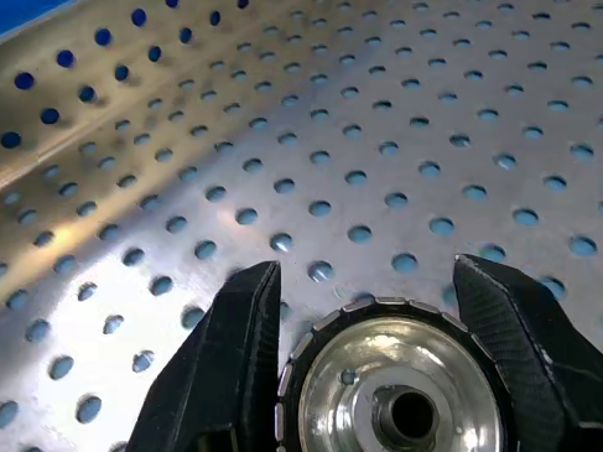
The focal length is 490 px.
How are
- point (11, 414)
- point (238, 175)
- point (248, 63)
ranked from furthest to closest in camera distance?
point (248, 63)
point (238, 175)
point (11, 414)

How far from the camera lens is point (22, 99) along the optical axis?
0.545 ft

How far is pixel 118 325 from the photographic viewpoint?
13.4 centimetres

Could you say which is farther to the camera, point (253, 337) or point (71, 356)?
point (71, 356)

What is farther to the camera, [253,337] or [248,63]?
[248,63]

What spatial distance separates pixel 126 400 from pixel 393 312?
0.242ft

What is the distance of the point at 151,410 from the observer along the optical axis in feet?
0.21

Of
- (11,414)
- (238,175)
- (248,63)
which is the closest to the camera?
(11,414)

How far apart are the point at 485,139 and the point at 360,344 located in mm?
100

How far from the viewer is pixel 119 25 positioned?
177 mm

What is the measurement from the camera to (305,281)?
0.13 metres

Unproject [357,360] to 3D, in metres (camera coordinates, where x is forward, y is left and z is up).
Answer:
(0.080, -0.009, -0.022)

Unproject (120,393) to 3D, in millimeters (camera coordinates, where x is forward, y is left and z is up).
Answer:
(121, 45, -41)

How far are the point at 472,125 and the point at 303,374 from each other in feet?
0.37

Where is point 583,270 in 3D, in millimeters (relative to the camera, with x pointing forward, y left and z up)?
(122, -72, -11)

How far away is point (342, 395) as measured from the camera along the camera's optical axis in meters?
0.08

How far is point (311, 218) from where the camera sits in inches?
5.74

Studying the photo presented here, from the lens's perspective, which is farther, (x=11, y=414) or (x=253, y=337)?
(x=11, y=414)

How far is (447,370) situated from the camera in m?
0.08

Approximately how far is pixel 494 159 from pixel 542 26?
0.251ft

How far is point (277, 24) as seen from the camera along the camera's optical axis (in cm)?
21.3

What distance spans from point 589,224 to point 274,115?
0.353 ft

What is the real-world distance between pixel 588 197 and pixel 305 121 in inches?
3.64
